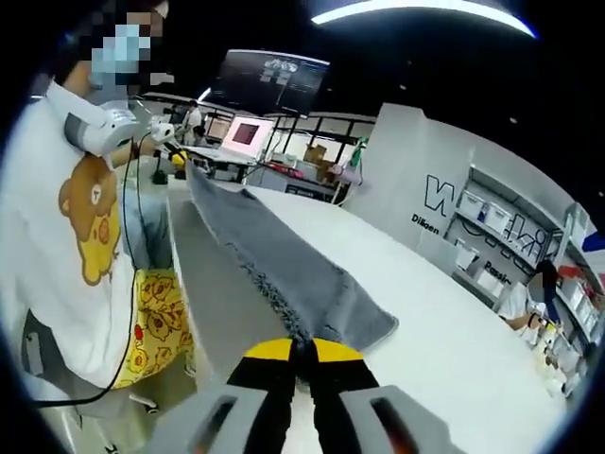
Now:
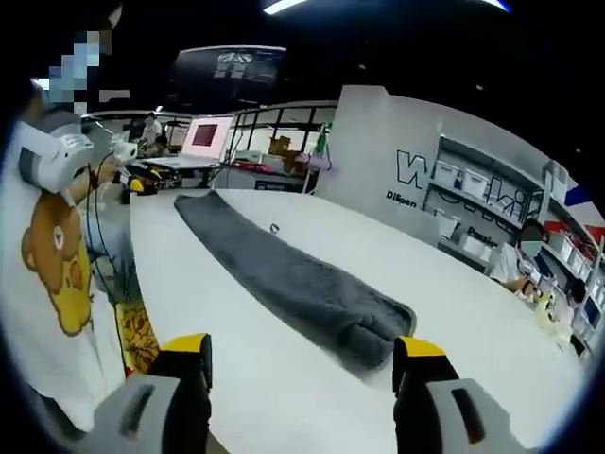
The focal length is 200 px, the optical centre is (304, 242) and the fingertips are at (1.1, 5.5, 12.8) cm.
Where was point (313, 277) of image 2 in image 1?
[320, 275]
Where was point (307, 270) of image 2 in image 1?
[318, 268]
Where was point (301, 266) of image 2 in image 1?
[314, 264]
